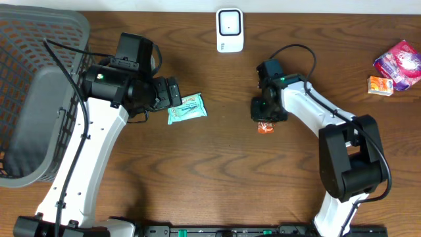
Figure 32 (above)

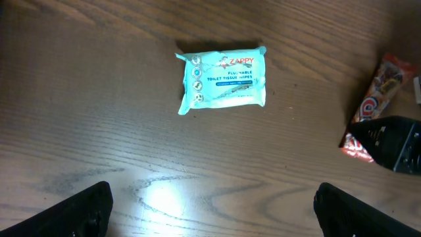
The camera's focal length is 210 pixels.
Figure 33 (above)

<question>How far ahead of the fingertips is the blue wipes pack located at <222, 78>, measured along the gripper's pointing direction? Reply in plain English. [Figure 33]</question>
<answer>Approx. 0.198 m.</answer>
